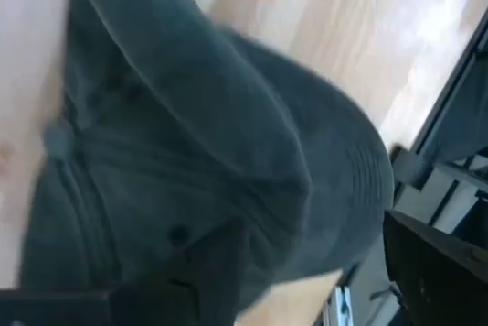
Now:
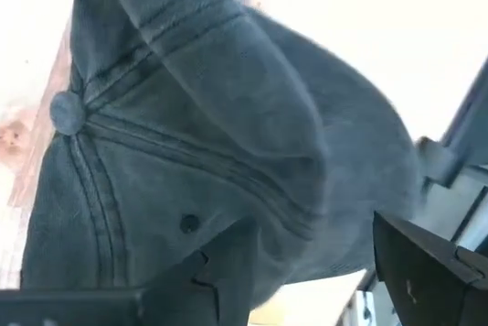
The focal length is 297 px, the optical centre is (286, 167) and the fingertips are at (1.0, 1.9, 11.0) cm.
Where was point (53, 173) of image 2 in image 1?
[45, 193]
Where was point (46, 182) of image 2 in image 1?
[38, 203]
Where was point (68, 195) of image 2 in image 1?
[60, 213]
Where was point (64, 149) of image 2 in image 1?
[56, 174]
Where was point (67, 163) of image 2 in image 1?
[58, 183]
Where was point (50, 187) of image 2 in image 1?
[43, 207]
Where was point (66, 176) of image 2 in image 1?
[57, 195]
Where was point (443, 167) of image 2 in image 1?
[414, 171]
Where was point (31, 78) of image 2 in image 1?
[17, 102]
